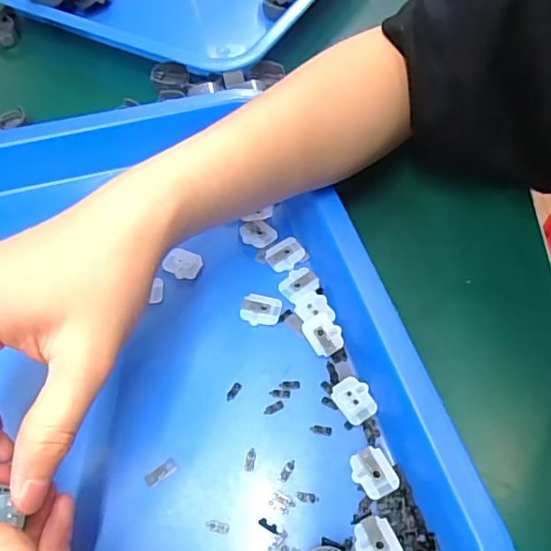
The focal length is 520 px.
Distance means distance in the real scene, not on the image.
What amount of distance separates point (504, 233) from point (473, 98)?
8.7cm

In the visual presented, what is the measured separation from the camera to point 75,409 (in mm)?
187

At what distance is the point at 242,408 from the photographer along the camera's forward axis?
0.258 metres

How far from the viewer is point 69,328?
18.5 centimetres

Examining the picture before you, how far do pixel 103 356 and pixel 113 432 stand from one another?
8.0 cm

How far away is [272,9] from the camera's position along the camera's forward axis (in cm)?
43.8

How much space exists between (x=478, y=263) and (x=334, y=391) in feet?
0.379

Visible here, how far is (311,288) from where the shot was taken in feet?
0.949

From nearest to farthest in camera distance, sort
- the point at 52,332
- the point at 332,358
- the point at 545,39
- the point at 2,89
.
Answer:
the point at 52,332
the point at 545,39
the point at 332,358
the point at 2,89

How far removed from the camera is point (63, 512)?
0.665 ft

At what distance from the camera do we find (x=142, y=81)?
414mm

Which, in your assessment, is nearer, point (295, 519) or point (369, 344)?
point (295, 519)

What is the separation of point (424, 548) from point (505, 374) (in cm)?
9.9

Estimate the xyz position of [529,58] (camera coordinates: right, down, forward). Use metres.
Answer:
(0.112, -0.096, 0.235)

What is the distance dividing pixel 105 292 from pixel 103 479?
105 mm

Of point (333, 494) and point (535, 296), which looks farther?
point (535, 296)

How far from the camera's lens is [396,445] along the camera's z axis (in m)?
0.245

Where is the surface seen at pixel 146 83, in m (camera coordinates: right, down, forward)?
(-0.100, -0.148, 0.410)

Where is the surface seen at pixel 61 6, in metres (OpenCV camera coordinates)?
(-0.182, -0.228, 0.451)

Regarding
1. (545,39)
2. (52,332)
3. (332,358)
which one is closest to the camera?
(52,332)

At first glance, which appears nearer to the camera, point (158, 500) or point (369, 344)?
point (158, 500)

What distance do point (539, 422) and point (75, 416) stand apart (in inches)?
8.37

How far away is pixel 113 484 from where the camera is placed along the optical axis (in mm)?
242
